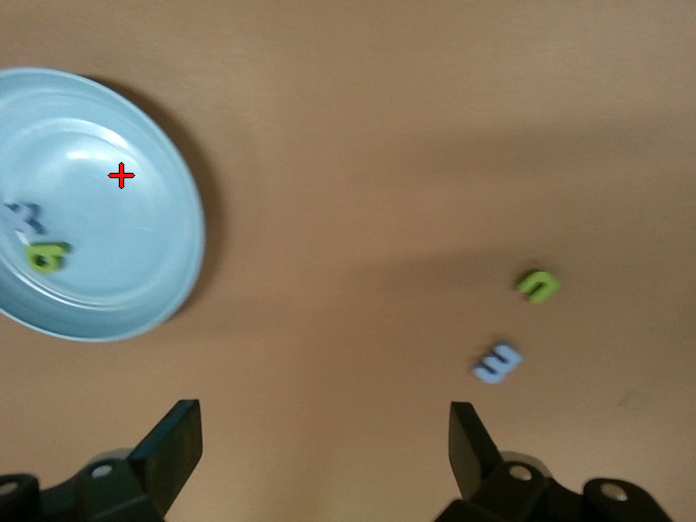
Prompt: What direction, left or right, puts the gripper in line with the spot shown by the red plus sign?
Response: left

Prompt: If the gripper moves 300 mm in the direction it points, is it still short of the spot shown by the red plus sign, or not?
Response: no

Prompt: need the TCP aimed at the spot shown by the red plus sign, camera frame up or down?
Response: up

